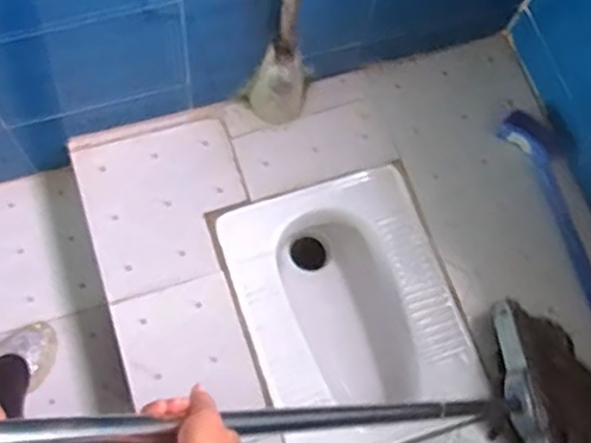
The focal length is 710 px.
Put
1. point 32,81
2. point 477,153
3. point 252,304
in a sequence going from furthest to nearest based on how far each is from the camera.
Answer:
point 477,153, point 252,304, point 32,81

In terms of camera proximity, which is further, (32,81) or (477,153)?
(477,153)

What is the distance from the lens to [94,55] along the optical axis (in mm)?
1154

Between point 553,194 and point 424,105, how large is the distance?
303mm

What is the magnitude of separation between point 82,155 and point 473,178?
0.761 m

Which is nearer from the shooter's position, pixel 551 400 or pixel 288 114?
pixel 551 400

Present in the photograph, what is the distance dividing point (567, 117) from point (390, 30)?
371 mm

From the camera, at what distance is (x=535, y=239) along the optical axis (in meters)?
1.356

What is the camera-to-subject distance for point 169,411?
0.571 metres

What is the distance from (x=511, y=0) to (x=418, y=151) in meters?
0.343

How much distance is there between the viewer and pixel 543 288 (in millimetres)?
1331

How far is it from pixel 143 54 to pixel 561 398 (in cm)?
92.4

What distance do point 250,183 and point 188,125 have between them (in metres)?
0.171

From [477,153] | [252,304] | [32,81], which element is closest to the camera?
[32,81]

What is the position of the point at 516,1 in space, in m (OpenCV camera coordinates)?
(0.430, -0.430, 1.422)

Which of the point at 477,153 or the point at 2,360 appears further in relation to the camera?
the point at 477,153

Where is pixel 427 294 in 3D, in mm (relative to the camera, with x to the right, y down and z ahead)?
(244, 136, 1342)

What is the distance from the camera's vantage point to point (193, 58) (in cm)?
125.1

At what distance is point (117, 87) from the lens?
4.131 feet

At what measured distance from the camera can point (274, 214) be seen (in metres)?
1.353

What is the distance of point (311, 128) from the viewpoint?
142.1 centimetres

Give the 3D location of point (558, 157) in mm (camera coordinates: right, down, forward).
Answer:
(506, -123, 1410)

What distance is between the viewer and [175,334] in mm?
1261
